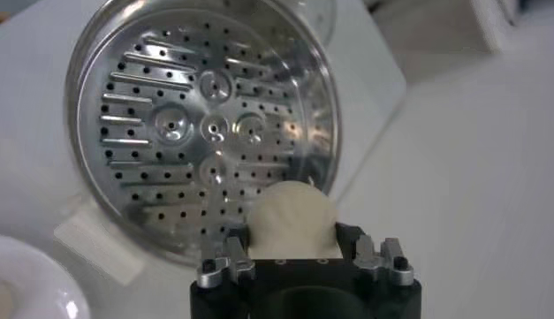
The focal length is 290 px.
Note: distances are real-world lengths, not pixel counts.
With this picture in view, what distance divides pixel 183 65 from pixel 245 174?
15.3 cm

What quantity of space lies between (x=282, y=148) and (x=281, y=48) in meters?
0.135

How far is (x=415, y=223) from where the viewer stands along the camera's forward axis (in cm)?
50.5

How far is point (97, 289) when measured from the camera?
417mm

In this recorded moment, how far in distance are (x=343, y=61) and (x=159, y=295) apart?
608 millimetres

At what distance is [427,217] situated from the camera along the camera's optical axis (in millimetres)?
499

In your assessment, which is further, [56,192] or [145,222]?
[56,192]

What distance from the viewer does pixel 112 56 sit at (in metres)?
0.303

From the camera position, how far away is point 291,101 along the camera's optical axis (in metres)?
0.424

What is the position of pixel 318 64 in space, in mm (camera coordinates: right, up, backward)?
(53, 122, -373)

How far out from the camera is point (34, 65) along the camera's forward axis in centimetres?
39.1

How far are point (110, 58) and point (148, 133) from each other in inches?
3.31

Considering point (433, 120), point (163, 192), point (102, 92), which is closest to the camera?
point (102, 92)

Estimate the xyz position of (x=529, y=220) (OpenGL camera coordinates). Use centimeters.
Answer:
(35.5, -8.6, -39.8)

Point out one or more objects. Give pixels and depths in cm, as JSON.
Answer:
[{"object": "perforated steel tray", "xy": [200, 130], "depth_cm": 35.9}]

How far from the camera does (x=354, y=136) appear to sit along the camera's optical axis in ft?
2.297

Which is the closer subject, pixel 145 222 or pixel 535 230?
pixel 145 222

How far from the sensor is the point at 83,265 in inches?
16.12
